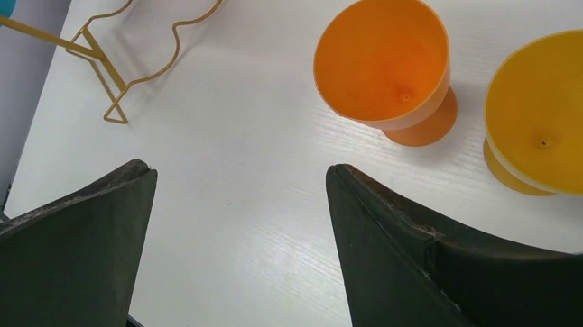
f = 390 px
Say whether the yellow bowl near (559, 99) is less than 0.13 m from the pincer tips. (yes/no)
no
